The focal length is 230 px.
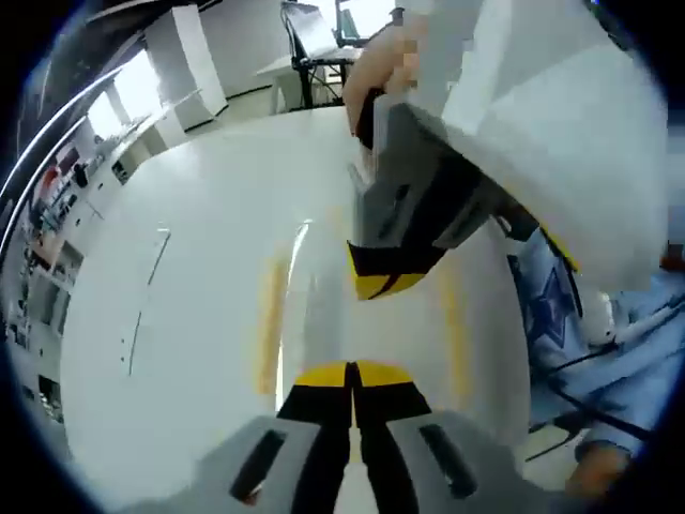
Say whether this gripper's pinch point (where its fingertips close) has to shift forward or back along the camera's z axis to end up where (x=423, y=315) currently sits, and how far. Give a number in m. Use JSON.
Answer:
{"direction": "forward", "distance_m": 0.099}

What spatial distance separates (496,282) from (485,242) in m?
0.059

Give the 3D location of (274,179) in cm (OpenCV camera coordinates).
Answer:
(-13.1, -13.5, 37.1)

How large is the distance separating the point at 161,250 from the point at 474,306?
1.661 ft

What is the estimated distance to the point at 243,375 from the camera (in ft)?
0.668

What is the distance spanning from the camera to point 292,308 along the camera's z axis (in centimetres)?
24.2

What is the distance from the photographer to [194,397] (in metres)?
0.186

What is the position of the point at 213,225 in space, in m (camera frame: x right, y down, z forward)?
(-0.225, -0.051, 0.329)

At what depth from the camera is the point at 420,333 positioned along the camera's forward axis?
0.702ft

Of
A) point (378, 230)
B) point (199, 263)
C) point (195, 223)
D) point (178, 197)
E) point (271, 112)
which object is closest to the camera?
point (378, 230)

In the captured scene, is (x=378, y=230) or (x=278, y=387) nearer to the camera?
(x=378, y=230)

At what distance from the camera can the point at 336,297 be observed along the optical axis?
0.245 m

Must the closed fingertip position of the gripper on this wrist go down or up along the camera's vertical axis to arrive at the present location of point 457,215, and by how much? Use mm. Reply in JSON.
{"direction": "up", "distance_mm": 69}

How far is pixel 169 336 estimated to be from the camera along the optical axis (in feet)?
0.751

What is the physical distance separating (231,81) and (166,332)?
490.9 cm

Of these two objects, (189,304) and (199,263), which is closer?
(189,304)

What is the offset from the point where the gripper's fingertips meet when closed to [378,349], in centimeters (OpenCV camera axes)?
(3.3, 4.3, 8.6)

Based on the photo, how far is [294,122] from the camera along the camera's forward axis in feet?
1.658

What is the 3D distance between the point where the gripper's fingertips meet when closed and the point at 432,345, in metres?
0.127

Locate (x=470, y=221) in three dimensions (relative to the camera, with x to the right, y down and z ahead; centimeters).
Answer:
(6.0, -1.7, 9.8)

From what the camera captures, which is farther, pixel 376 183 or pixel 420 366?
pixel 420 366

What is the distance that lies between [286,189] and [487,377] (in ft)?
1.261

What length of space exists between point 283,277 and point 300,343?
83 mm

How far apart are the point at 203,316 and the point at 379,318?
22.1cm

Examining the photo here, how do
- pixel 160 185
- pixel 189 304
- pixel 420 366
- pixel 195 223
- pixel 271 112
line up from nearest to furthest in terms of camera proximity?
pixel 420 366 < pixel 189 304 < pixel 195 223 < pixel 160 185 < pixel 271 112

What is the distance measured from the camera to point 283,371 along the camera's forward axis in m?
0.205

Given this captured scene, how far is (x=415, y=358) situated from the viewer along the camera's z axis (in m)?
0.201
